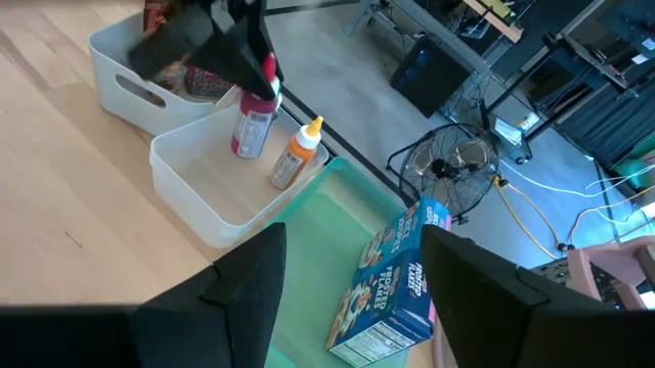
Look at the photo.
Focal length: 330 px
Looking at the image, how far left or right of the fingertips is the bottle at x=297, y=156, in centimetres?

left: 4.7 cm

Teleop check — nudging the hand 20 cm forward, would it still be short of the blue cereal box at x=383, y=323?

no

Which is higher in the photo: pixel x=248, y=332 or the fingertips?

the fingertips

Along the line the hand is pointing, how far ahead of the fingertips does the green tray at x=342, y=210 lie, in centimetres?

34.1 cm

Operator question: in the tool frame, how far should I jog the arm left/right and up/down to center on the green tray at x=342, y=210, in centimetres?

right: 1.2 cm, down: 15.2 cm

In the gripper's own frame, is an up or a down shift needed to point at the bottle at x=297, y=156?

down

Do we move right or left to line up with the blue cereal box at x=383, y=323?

right

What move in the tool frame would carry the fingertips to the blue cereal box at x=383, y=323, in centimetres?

right: 3.8 cm, down: 15.6 cm, forward: 12.5 cm

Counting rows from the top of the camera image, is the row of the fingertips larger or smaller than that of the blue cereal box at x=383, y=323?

smaller

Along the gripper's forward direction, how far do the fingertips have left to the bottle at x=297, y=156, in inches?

11.7 in

